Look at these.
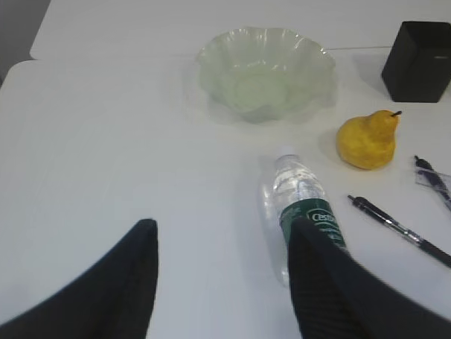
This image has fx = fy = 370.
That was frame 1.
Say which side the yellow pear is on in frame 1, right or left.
right
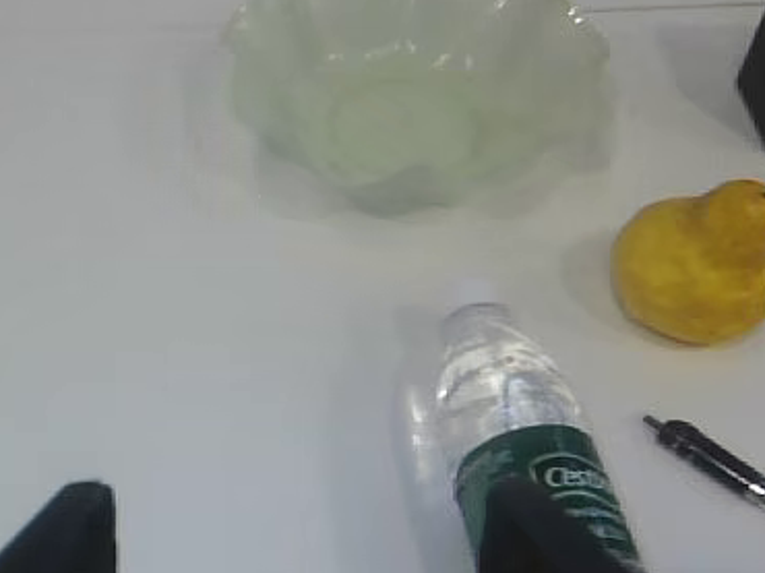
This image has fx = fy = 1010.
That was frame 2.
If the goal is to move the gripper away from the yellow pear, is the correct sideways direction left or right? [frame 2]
left
